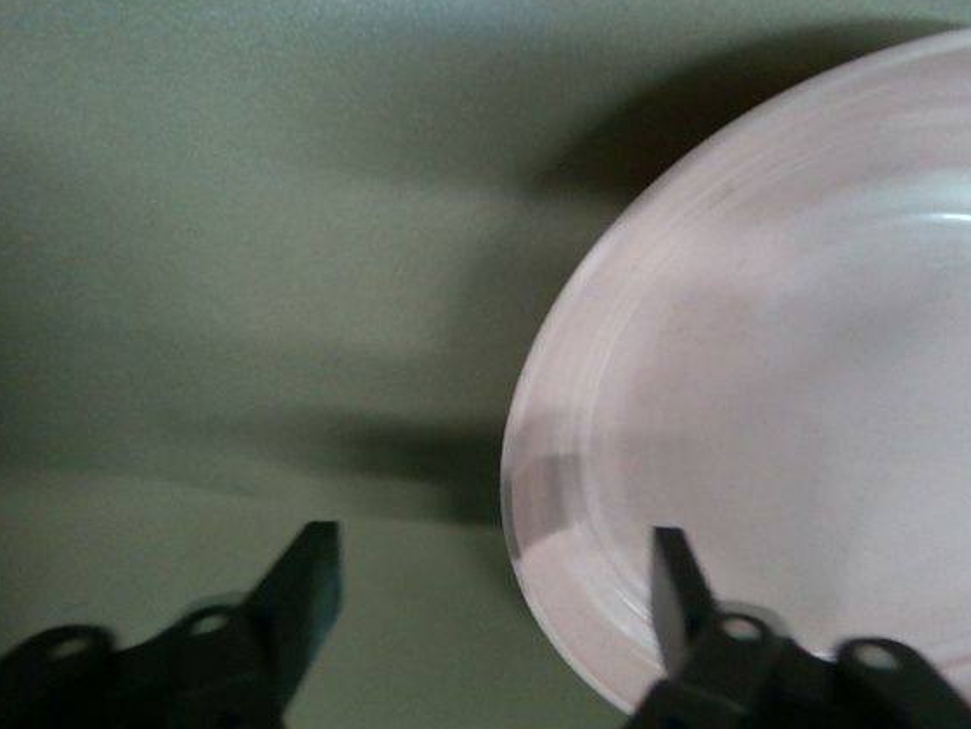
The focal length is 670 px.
**Align with the pink plate located at 845,400: left or right?**
Right

**In the camera on the hand, the pink plate located at 845,400 is how much up or down from the gripper center line? No need to be exact.**
Up 0.04 m

**How far forward of the tool tip is the pink plate located at 845,400, along the tool axis? No need to be exact.**
0.01 m

